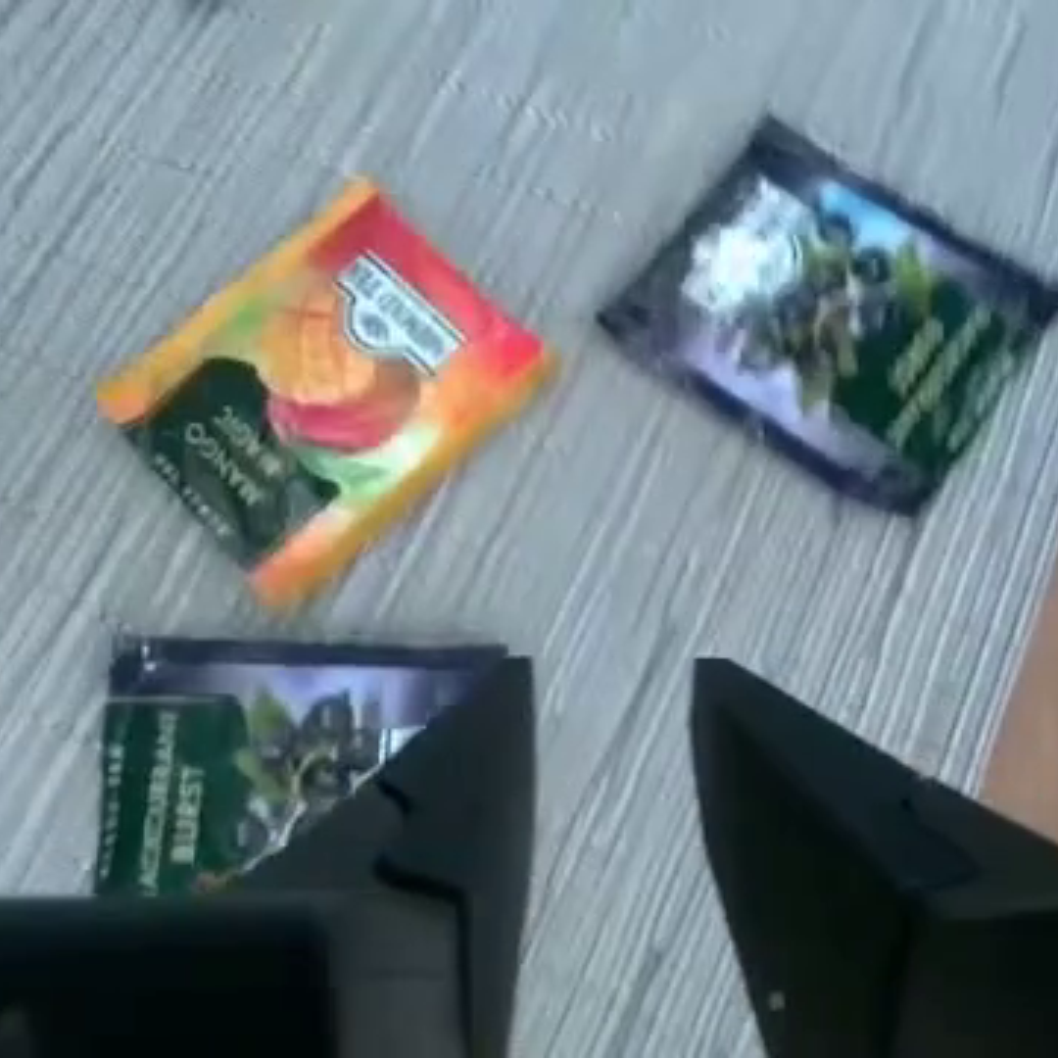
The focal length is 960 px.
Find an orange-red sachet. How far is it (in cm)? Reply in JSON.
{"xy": [318, 386], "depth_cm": 19.8}
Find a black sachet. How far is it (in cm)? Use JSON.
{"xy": [271, 762], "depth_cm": 17.5}
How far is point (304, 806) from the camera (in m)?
0.173
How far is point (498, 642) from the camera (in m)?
0.182
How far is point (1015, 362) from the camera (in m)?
0.195
